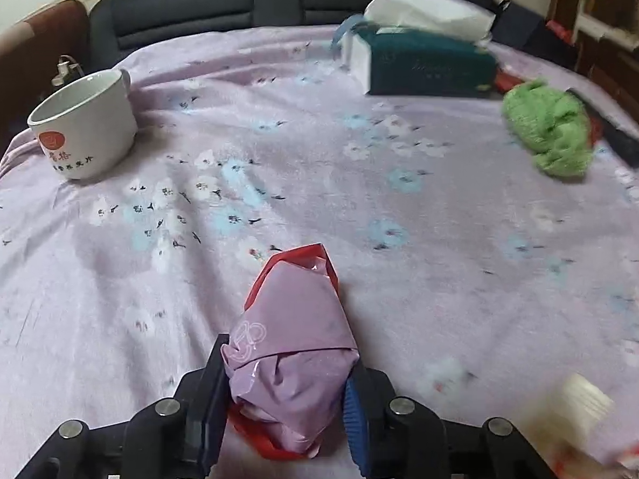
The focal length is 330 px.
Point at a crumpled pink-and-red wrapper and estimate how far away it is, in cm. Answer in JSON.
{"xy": [296, 358], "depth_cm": 9.3}
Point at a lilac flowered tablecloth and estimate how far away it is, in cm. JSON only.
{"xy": [126, 277], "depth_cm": 16.2}
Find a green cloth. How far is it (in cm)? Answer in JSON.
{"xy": [549, 129], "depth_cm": 18.3}
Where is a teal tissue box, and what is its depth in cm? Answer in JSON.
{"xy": [428, 67], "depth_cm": 24.3}
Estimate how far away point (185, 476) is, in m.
0.07
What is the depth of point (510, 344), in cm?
12.7
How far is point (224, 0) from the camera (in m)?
0.99
